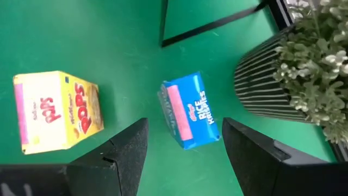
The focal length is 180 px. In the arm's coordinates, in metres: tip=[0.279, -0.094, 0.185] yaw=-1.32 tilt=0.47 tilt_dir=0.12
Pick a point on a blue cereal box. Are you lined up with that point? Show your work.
Blue cereal box: at (187, 117)
Where the gripper would land: (179, 122)
Offset right in the picture ~ 0.009 m
Offset up in the picture ~ 0.005 m
Picture right, in the arm's axes = (cos(yaw), sin(yaw)) = (cos(-1.32), sin(-1.32)) = (0.248, -0.969)
Picture up, in the arm's axes = (-sin(yaw), cos(yaw)) = (0.969, 0.248)
Move = offset right * picture right + offset up * picture up = 0.009 * (0.248, -0.969) + 0.005 * (0.969, 0.248) = (0.007, -0.007) m
New position = tip + move = (0.279, -0.094) + (0.007, -0.007) = (0.286, -0.101) m
Length of the move = sqrt(0.007**2 + (-0.007)**2) = 0.010 m
Lined up (within 0.02 m)? 0.010 < 0.02, so yes
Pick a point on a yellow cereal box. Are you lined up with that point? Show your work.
Yellow cereal box: at (57, 117)
Where the gripper would land: (179, 122)
Offset right in the picture ~ -0.114 m
Offset up in the picture ~ 0.005 m
Picture right, in the arm's axes = (cos(yaw), sin(yaw)) = (cos(-1.32), sin(-1.32)) = (0.248, -0.969)
Picture up, in the arm's axes = (-sin(yaw), cos(yaw)) = (0.969, 0.248)
Move = offset right * picture right + offset up * picture up = -0.114 * (0.248, -0.969) + 0.005 * (0.969, 0.248) = (-0.023, 0.112) m
New position = tip + move = (0.279, -0.094) + (-0.023, 0.112) = (0.256, 0.018) m
Length of the move = sqrt((-0.023)**2 + 0.112**2) = 0.114 m
Lined up (within 0.02 m)? 0.114 >= 0.02, so no
